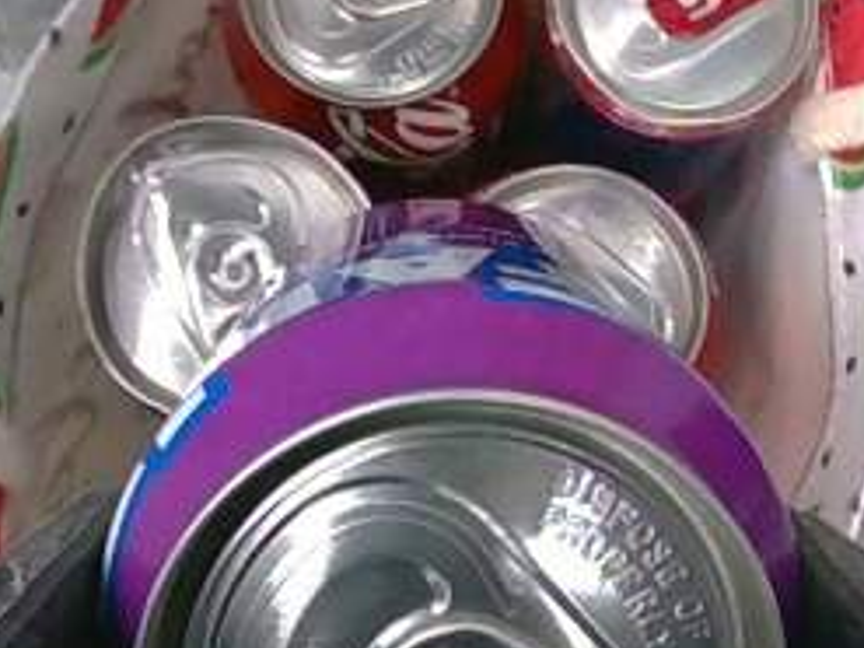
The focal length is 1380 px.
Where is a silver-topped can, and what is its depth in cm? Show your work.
Location: (215, 215)
Opposite edges: (87, 332), (302, 137)
Apparent span = √((302 - 87)² + (332 - 137)²) = 290 px
Real span ≈ 5.0 cm
Distance from the camera = focal length · real span / apparent span = 1380 · 5.0 / 290 = 23.8 cm
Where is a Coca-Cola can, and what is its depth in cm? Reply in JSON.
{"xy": [369, 15], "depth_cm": 27.8}
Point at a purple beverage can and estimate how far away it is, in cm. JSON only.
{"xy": [449, 576], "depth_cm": 11.0}
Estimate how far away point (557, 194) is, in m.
0.27
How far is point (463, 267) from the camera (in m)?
0.13
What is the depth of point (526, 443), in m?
0.11
